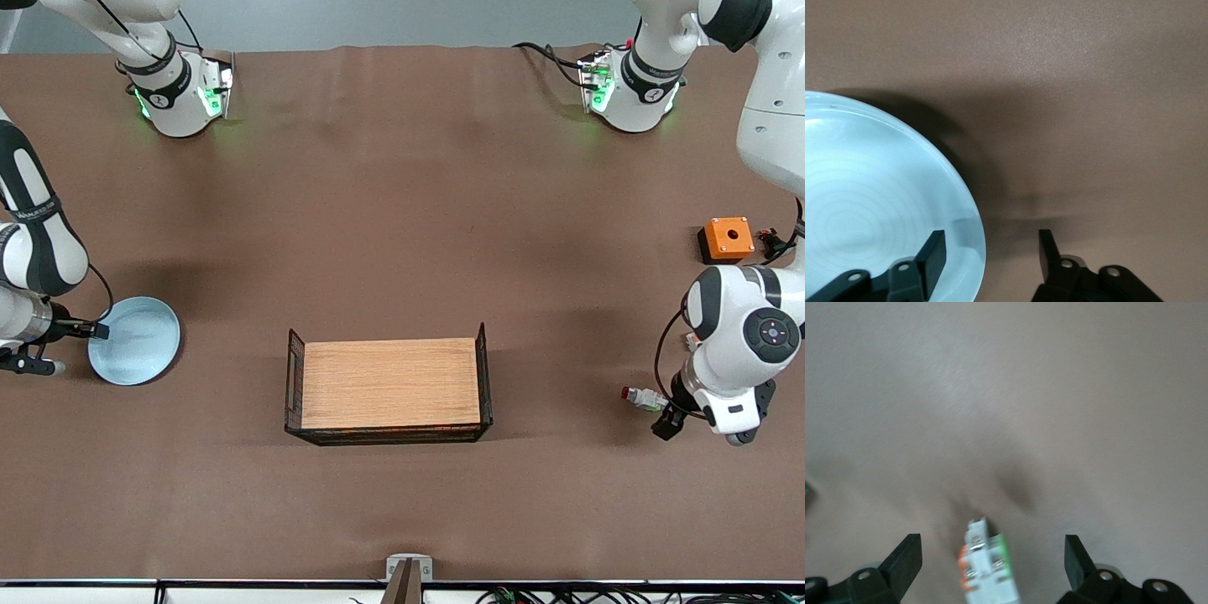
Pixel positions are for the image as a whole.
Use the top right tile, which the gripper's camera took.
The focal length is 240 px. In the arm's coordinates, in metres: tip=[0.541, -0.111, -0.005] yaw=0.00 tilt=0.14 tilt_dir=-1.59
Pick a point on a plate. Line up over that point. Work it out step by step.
Plate: at (868, 201)
Where the gripper would land: (991, 238)
Error right in the image ≈ -0.079 m
Error up in the image ≈ 0.030 m
Image right, in the arm's axes = (cos(yaw), sin(yaw)) = (cos(0.00), sin(0.00)) = (1.000, 0.000)
Image up, in the arm's axes = (-sin(yaw), cos(yaw)) = (0.000, 1.000)
Move = error right · image right + error up · image up = -0.079 · (1.000, 0.000) + 0.030 · (0.000, 1.000) = (-0.079, 0.030) m
Target = tip + move = (0.541, -0.111) + (-0.079, 0.030) = (0.462, -0.081) m
Length of the move = √((-0.079)² + 0.030²) = 0.085 m
Lined up before the move (within 0.02 m)? 0.085 ≥ 0.02, so no
